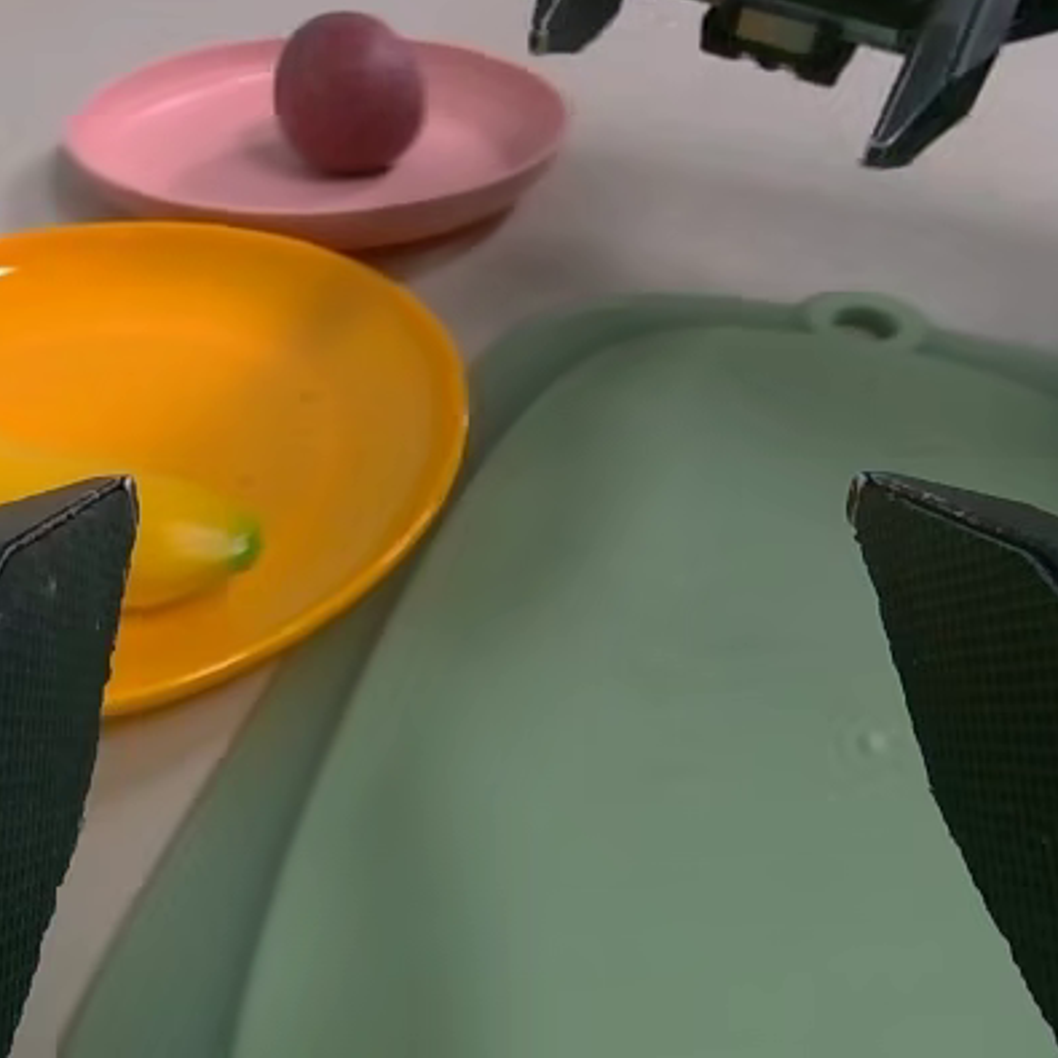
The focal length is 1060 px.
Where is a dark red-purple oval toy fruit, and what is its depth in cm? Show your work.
Pixel: (349, 79)
Edges: (349, 12), (349, 172)
Span in pixels = 172 - 12 = 160 px
True span: about 6.2 cm
Depth = focal length * true span / span in pixels = 1060 * 6.2 / 160 = 41.1 cm
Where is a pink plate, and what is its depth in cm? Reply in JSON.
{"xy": [180, 135], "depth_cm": 45.3}
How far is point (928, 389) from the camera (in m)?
0.291
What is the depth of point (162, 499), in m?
0.227
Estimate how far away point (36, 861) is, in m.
0.075
